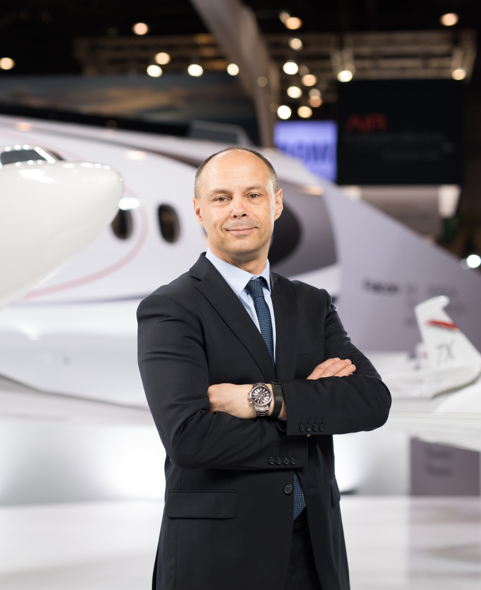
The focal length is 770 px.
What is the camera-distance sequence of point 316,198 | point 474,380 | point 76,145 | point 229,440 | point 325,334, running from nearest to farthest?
point 229,440
point 325,334
point 474,380
point 76,145
point 316,198

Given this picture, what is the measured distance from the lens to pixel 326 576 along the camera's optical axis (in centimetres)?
199

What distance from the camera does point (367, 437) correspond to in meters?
8.82

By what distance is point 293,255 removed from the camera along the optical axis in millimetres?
8670

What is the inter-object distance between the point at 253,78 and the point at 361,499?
29.0ft

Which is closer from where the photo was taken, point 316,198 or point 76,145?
point 76,145

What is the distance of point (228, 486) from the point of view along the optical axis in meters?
1.95

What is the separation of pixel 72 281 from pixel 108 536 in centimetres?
234

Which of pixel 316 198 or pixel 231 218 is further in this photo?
pixel 316 198

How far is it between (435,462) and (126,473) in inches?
151

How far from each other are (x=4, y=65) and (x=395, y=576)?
22365mm

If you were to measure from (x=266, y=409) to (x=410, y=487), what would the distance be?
310 inches

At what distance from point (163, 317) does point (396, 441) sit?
24.5 feet

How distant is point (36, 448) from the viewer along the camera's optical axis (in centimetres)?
802

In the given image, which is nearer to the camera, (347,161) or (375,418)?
(375,418)

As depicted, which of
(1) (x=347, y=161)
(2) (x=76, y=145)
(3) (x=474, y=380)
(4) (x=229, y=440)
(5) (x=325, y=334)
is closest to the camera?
(4) (x=229, y=440)

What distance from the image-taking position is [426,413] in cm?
431

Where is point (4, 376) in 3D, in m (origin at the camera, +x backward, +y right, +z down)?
(-5.01, -1.54, 0.53)

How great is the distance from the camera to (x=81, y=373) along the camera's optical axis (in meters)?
7.29

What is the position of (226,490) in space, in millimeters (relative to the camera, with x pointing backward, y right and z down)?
(-1941, -36, 495)

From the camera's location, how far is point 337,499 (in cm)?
216

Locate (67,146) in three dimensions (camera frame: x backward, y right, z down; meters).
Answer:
(-7.62, -1.71, -1.47)

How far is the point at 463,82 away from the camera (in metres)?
13.8
